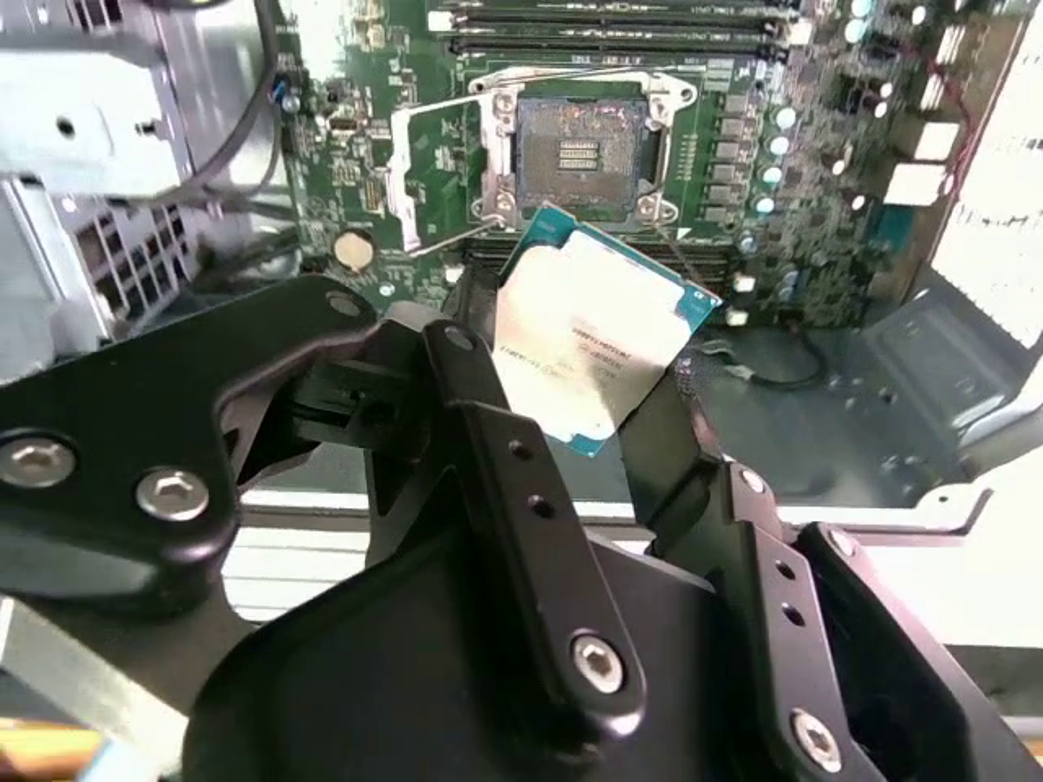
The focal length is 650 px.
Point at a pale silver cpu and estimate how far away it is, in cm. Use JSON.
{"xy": [597, 336], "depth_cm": 14.5}
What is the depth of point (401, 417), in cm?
10.8
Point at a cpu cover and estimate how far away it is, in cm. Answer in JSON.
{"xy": [435, 175], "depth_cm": 31.5}
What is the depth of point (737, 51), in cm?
27.9
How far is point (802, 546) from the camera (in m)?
0.115
